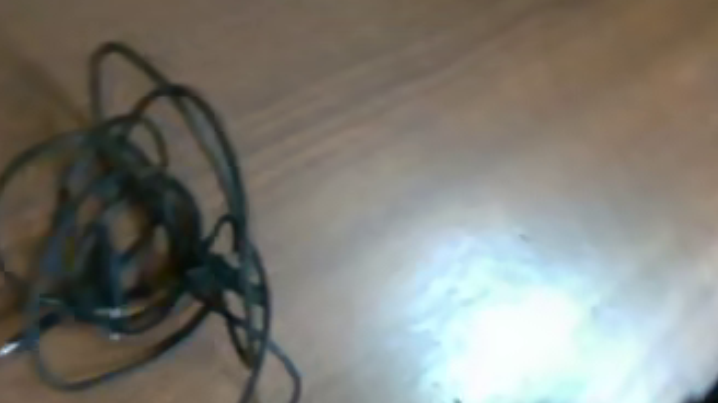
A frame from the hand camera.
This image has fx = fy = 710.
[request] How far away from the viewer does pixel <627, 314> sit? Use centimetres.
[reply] Approximately 49.2 cm.
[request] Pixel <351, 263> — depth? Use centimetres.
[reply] Approximately 38.6 cm.
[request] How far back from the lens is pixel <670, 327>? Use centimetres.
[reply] Approximately 51.4 cm.
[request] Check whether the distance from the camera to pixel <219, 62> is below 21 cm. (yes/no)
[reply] No.
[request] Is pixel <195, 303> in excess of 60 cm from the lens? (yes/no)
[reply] No.
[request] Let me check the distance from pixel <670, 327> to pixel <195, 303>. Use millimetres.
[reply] Approximately 357 mm.
